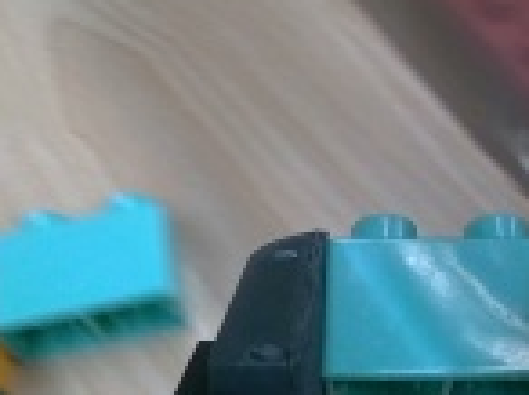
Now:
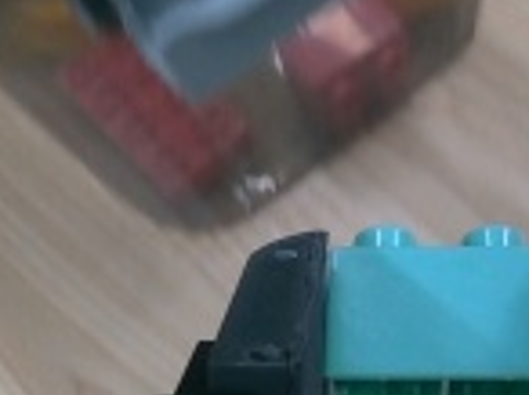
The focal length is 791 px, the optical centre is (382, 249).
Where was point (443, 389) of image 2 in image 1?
on the gripper
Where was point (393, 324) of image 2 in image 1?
moved
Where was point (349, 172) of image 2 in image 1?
out of view
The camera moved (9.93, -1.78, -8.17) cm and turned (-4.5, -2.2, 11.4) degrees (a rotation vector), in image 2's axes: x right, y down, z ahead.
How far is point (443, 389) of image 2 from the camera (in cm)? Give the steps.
Match in image 1: it moves with the camera, so can't triangulate
Depth by eye ~ 9.3 cm
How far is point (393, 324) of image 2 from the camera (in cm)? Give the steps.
Match in image 1: it moved, so can't triangulate
Depth by eye ~ 9.5 cm
